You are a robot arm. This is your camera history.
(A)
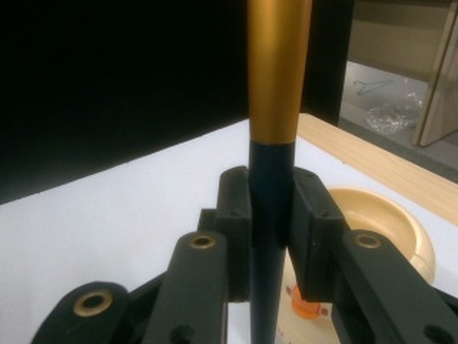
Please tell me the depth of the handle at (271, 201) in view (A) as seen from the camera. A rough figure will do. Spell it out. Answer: nine centimetres
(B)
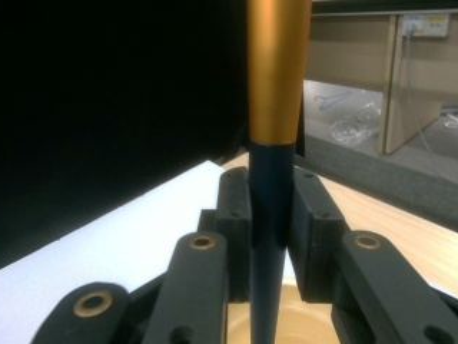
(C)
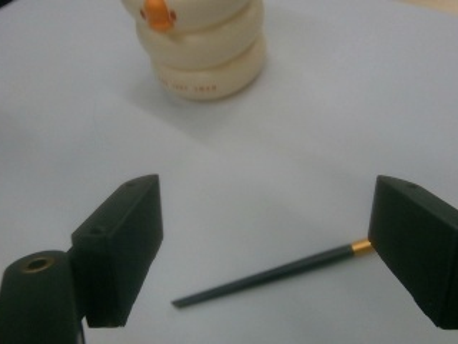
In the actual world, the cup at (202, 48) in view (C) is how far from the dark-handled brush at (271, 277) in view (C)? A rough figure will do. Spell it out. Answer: sixteen centimetres
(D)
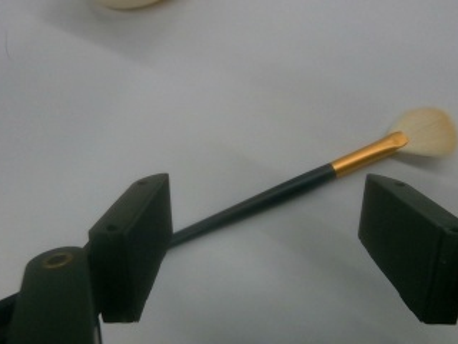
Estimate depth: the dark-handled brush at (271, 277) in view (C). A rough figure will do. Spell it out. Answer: eighteen centimetres
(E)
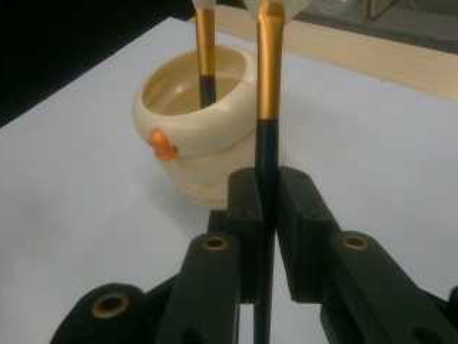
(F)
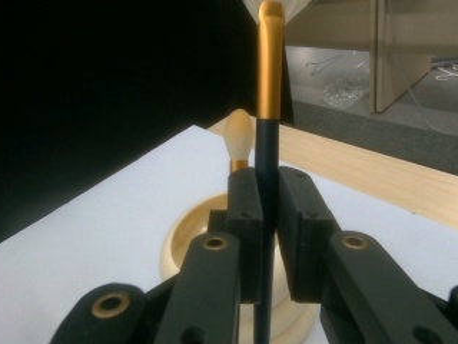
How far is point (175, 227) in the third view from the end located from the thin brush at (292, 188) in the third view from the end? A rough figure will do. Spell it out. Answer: six centimetres
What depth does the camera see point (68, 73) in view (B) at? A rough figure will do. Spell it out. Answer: forty-two centimetres
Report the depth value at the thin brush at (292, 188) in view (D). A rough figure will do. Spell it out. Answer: fourteen centimetres
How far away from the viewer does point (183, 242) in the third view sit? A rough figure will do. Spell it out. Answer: twenty centimetres
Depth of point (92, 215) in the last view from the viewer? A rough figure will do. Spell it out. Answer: forty-three centimetres
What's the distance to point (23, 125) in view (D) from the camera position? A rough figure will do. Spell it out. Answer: nineteen centimetres
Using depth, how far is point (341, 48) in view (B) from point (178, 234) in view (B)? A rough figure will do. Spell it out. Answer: one hundred forty-six centimetres
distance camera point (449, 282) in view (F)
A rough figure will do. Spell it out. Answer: twenty-four centimetres
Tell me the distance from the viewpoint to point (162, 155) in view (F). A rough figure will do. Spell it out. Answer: fifty-two centimetres
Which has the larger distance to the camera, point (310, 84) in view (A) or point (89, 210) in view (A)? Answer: point (310, 84) in view (A)
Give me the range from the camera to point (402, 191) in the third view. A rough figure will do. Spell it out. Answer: eight centimetres
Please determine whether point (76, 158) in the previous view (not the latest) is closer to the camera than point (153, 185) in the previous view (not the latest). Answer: no
